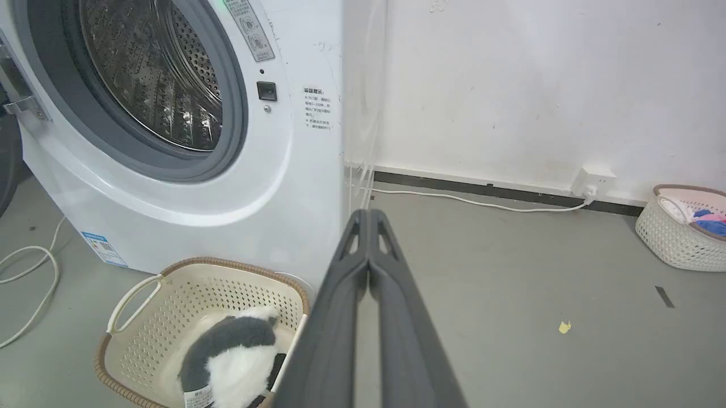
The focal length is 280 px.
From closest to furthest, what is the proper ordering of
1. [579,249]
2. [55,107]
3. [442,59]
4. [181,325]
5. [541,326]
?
[55,107] < [181,325] < [541,326] < [442,59] < [579,249]

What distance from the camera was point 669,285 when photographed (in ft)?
2.314

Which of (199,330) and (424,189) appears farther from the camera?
(424,189)

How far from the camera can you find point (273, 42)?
298 mm

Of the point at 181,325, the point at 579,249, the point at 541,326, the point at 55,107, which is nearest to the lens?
the point at 55,107

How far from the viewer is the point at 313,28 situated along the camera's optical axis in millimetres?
266

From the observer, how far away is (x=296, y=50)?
0.922 feet

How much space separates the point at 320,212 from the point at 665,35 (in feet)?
2.996

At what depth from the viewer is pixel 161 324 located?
510 millimetres

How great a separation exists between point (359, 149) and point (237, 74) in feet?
0.719

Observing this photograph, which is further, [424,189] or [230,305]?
[424,189]

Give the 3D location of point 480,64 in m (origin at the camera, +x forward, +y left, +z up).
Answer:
(0.723, -0.313, 0.356)

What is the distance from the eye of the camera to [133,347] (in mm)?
452

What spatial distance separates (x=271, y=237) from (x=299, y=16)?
32.9cm

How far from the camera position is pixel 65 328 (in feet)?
1.830

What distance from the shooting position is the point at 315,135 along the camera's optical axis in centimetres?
33.6

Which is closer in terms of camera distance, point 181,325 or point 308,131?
point 308,131

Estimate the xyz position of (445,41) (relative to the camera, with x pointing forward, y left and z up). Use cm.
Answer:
(70.5, -21.5, 40.7)

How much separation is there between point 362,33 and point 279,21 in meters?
0.132

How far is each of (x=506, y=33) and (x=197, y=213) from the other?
0.803 metres

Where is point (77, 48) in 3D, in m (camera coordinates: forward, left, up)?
(0.414, 0.449, 0.240)

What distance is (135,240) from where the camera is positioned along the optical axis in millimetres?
564

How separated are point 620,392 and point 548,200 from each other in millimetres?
566
